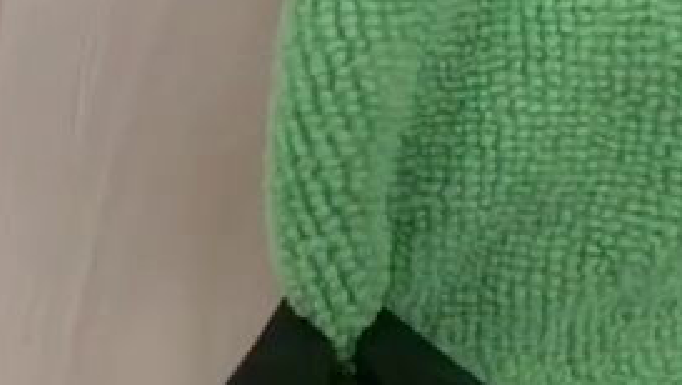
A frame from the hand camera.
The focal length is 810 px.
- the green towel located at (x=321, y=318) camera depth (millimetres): 94
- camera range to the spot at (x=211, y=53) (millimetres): 135
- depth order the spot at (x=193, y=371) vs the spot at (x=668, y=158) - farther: spot at (x=193, y=371)
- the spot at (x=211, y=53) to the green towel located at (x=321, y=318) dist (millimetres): 58
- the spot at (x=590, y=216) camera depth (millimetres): 113
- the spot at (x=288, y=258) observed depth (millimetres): 96
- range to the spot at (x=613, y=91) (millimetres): 111
